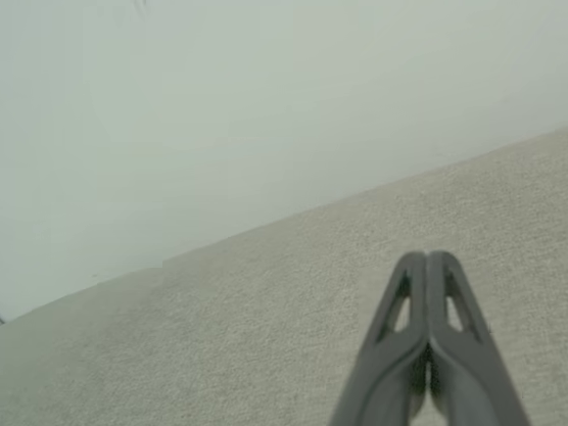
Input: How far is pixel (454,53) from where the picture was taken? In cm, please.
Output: Its depth is about 59.1 centimetres.
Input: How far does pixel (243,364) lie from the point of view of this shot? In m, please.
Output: The depth is 0.336 metres.
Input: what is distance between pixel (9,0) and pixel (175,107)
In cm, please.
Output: Around 23.7 centimetres.
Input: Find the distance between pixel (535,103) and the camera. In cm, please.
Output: I'd say 58.3 centimetres.
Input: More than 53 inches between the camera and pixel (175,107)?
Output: no
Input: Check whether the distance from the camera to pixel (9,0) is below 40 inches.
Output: yes
